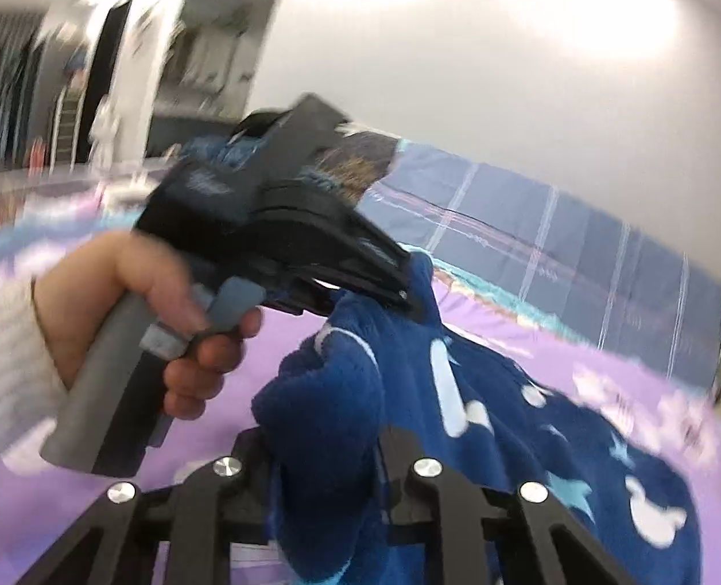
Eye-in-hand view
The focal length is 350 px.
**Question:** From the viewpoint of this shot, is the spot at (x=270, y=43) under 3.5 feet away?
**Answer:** no

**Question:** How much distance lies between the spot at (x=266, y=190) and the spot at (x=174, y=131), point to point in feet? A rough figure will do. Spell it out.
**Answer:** eleven feet

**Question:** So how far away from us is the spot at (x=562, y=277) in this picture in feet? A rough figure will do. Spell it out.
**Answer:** three feet

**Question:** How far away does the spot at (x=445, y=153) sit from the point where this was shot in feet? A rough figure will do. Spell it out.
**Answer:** four feet

